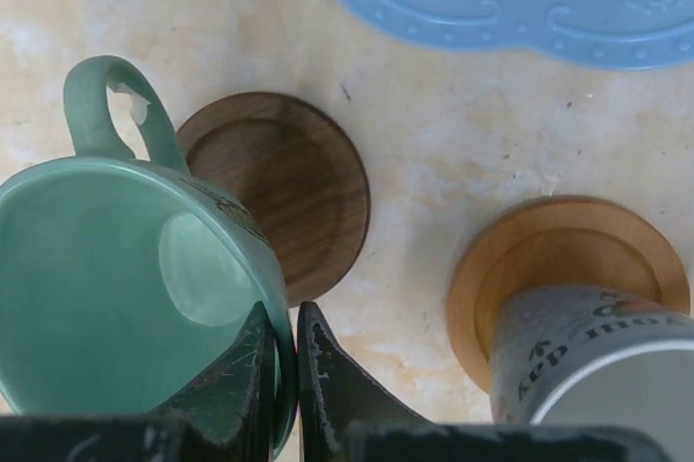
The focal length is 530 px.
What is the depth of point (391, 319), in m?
0.224
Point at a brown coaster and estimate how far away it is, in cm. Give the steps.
Position in the image: (266, 147)
Edges: (227, 97), (351, 265)
Apparent span = √((351 - 227)² + (265 - 97)²) = 209 px
Actual span ≈ 8.5 cm
Depth = focal length × actual span / apparent span = 530 × 8.5 / 209 = 21.6 cm
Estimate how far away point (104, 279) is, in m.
0.163
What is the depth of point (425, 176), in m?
0.209
